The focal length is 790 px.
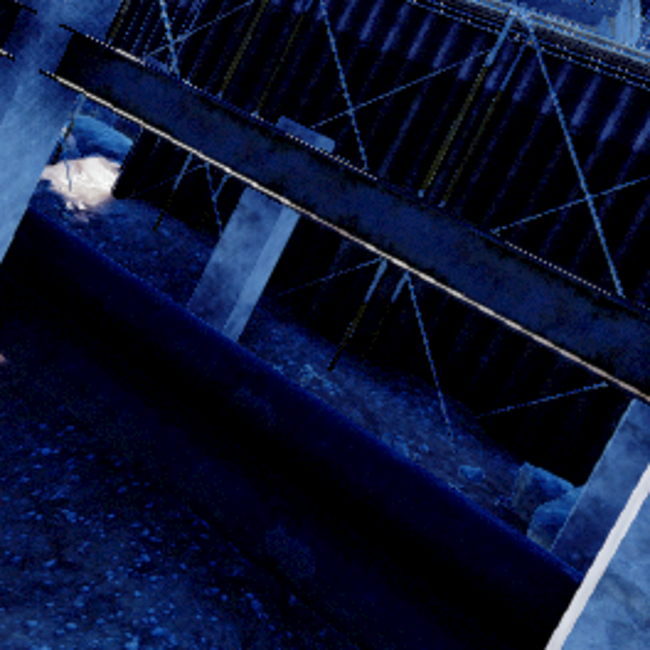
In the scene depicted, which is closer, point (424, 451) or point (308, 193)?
point (308, 193)

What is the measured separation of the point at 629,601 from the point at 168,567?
4.26 m

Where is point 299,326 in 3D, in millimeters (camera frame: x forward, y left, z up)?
(14267, 523, 73)

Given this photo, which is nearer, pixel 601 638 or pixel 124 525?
pixel 601 638

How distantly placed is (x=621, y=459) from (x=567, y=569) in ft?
8.00

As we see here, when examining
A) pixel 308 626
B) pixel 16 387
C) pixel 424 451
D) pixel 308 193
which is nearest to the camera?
pixel 308 193

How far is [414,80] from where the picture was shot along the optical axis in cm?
1380

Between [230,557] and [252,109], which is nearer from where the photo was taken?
[230,557]

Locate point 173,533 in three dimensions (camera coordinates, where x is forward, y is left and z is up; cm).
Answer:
(754, 143, -183)

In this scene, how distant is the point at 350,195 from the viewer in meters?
4.55

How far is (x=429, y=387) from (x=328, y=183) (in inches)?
371

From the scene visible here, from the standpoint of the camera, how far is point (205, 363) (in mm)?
7297

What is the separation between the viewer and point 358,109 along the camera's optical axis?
46.1 ft

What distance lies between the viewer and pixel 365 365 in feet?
45.9

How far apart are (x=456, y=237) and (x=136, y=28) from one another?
23.9m

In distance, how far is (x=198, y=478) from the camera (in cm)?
695

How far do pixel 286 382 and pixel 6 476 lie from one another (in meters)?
3.19

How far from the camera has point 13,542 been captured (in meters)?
7.36

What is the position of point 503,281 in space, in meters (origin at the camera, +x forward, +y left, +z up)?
(4.28, -0.91, 0.26)

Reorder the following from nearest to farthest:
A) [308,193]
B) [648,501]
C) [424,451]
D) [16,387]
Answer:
[648,501], [308,193], [16,387], [424,451]

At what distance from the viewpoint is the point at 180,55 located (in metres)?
15.3

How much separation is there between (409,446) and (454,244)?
7.54 metres

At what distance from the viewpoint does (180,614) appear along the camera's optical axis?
21.9 ft
